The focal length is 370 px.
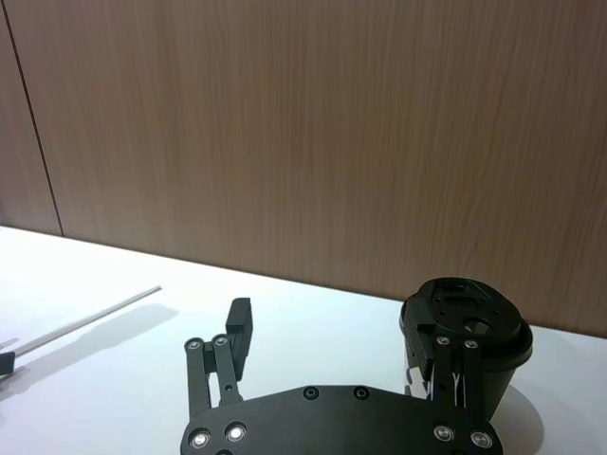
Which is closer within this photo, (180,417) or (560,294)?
(180,417)

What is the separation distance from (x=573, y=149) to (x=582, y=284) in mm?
148

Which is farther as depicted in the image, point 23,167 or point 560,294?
point 23,167

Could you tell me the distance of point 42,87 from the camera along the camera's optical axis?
20.80 inches

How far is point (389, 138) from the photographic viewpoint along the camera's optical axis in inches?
15.77

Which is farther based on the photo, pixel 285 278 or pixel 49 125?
pixel 49 125

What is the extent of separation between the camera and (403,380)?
13.64 inches

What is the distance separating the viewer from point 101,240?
60.5cm

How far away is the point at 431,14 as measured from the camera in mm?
346

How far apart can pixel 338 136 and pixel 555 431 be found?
0.34 m

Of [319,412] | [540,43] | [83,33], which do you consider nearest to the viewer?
[319,412]

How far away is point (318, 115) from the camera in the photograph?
0.42m

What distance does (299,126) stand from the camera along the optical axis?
0.43 meters

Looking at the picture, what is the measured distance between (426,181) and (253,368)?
263 mm

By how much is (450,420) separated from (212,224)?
0.45 metres

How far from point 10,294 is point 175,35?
1.264 feet

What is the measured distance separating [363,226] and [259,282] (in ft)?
0.54

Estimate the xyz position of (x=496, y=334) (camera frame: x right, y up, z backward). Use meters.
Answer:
(0.124, -0.069, -0.241)

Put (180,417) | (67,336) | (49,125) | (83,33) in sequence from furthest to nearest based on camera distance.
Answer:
(49,125)
(83,33)
(67,336)
(180,417)

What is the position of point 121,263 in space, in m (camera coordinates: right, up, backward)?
(-0.272, -0.053, -0.549)

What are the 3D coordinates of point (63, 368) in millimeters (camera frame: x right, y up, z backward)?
(-231, -134, -352)

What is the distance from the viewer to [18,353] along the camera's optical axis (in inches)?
14.53

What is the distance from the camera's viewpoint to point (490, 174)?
381 mm
